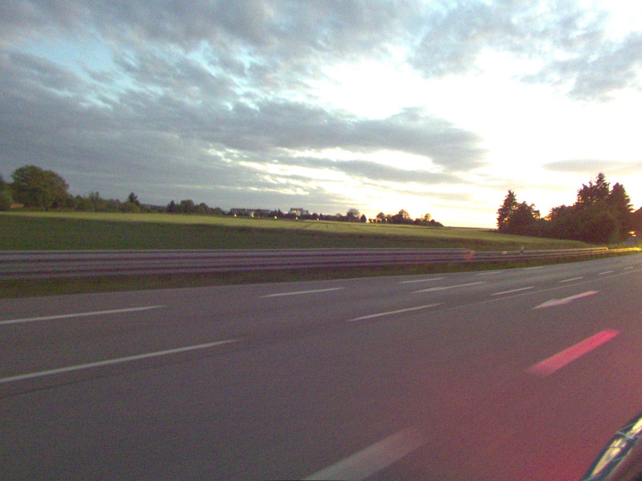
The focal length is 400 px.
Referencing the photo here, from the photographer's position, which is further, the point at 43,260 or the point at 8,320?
the point at 43,260

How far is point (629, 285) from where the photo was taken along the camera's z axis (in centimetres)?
1381

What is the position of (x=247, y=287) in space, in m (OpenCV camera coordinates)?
(-2.31, 1.44, 12.50)

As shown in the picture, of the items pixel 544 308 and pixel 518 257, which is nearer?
pixel 544 308

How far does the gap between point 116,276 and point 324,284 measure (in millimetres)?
6593

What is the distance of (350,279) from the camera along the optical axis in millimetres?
15659

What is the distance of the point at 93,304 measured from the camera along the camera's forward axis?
29.2ft

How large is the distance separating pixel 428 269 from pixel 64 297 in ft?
51.9

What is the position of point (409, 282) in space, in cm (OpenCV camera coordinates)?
(317, 145, 1435)

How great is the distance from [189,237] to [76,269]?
2094cm

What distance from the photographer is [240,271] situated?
1648 centimetres

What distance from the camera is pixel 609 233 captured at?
80973 millimetres

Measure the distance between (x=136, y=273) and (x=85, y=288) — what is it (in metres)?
1.48

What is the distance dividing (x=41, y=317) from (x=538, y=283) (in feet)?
48.6

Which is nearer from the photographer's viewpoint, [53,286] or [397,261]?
[53,286]

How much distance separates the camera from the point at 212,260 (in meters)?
13.8

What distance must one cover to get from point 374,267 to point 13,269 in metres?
14.9

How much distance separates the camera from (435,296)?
10892mm

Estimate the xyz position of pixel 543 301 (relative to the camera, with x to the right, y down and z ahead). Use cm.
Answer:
(555, 147, 1014)

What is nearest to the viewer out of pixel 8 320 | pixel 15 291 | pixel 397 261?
pixel 8 320

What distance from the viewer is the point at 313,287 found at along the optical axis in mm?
12622

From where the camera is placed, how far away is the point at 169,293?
11051mm

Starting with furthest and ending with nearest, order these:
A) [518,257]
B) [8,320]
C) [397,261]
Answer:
[518,257] → [397,261] → [8,320]
